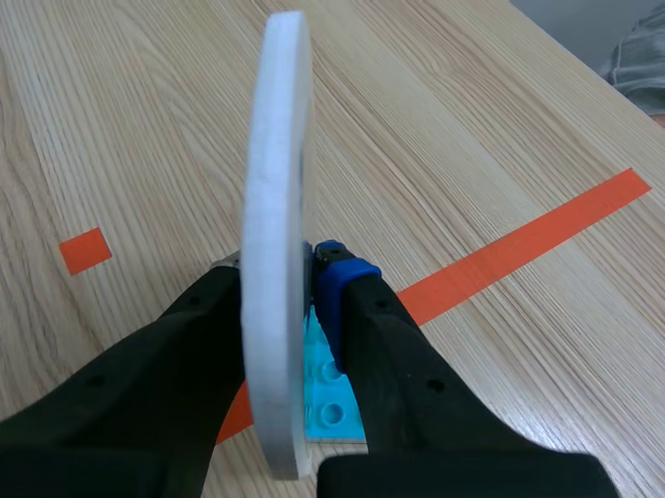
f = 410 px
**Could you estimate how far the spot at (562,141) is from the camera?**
Depth: 28.3 cm.

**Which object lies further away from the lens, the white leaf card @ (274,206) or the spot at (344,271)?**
The spot at (344,271), by depth.

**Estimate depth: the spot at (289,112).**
About 7.4 cm from the camera.

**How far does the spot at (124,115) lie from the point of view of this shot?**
Close to 24.5 cm.

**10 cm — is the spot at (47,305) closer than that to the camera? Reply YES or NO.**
NO

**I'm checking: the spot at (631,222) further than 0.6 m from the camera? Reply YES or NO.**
NO

